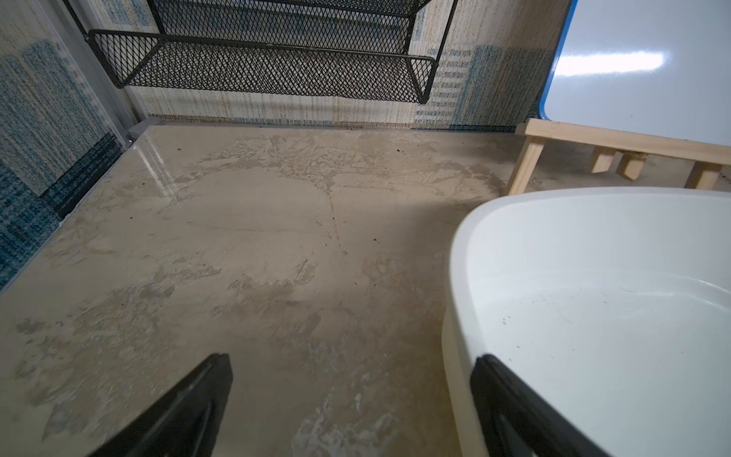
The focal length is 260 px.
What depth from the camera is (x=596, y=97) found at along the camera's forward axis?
24.3 cm

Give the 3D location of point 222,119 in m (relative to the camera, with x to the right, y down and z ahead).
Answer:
(-0.200, -0.146, 0.389)

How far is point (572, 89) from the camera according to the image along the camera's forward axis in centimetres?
24.4

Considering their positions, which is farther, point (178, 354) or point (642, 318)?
point (642, 318)

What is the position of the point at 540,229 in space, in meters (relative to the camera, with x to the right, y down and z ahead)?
(0.132, 0.005, 0.181)

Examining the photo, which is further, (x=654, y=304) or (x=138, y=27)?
(x=138, y=27)

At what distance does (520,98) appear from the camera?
0.41 m

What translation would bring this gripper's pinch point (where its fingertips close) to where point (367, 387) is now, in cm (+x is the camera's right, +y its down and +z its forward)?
(0.8, 5.2, 7.3)

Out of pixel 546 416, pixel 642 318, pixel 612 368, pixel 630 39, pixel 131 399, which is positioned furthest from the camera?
pixel 630 39

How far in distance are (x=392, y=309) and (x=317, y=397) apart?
7.9 cm

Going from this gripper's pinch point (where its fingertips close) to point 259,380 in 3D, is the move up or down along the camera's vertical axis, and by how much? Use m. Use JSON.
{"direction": "down", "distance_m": 0.047}

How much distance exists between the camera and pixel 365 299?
0.21 m

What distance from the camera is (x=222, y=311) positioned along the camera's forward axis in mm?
197

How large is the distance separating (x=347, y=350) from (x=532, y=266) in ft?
0.54

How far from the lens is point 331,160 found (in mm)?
328

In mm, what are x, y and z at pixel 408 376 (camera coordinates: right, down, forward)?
(37, 98, 174)

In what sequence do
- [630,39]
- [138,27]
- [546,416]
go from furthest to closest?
[138,27], [630,39], [546,416]

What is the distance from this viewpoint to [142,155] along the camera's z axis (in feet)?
1.01

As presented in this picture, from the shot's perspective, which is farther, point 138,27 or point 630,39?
point 138,27

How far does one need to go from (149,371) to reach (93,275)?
102 millimetres

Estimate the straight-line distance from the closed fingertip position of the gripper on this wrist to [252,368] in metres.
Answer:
0.11

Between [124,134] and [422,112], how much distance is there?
439mm

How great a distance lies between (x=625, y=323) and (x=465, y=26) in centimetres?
36.1

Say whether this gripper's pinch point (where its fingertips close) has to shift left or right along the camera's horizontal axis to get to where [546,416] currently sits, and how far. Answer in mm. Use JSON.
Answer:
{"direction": "right", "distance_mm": 51}

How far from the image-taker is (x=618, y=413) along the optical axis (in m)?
0.17

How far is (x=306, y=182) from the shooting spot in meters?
0.30

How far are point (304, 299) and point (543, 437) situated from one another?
0.17m
